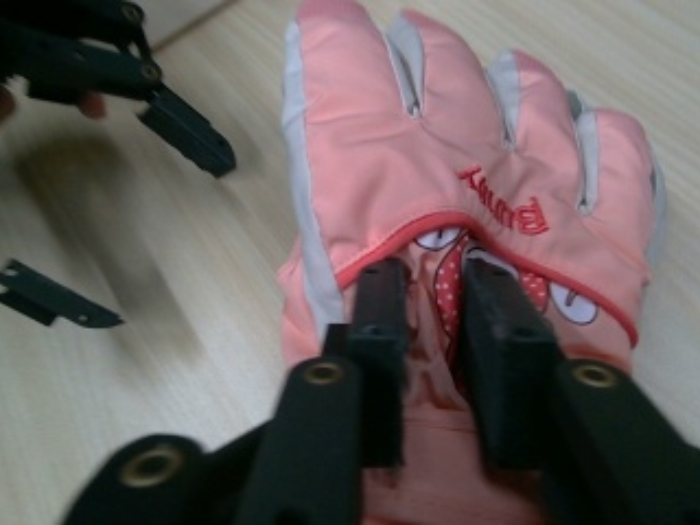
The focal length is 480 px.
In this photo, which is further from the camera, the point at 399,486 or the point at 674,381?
the point at 674,381

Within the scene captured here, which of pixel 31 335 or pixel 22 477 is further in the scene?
pixel 31 335

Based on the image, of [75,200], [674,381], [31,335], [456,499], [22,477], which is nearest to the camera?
[456,499]

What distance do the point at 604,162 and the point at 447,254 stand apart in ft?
0.224

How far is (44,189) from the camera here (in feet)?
0.837

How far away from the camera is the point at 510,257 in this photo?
11.2 cm

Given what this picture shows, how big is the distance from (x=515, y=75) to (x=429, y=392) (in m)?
0.117

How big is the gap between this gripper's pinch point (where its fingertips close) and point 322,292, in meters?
0.023

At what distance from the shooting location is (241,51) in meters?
0.266

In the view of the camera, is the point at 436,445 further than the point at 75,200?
No

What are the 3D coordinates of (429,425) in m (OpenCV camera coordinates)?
(0.014, 0.029, 0.084)

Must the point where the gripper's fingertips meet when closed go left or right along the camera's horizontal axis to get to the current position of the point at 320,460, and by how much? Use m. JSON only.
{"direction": "left", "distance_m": 0.020}

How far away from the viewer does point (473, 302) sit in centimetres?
8.9

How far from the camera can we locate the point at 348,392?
0.064 metres

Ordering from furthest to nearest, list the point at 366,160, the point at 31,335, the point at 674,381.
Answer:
1. the point at 31,335
2. the point at 674,381
3. the point at 366,160

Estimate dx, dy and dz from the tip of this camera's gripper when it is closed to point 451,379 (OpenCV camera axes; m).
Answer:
(0.003, 0.017, -0.019)

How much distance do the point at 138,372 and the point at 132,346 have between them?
12 mm

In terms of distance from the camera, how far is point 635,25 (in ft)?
0.709

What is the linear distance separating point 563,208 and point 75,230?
0.222 m

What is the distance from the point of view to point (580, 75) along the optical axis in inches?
8.31

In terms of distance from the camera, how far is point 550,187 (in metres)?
0.129

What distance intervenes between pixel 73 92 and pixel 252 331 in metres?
0.120

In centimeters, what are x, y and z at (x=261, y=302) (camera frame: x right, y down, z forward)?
(-3.6, 1.7, 20.1)

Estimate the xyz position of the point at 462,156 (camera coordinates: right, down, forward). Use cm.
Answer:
(2.9, -2.7, 12.0)

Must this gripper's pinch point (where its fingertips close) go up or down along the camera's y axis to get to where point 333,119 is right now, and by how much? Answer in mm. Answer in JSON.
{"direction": "up", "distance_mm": 45}

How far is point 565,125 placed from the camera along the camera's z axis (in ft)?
0.476

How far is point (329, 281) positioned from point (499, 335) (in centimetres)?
4.6
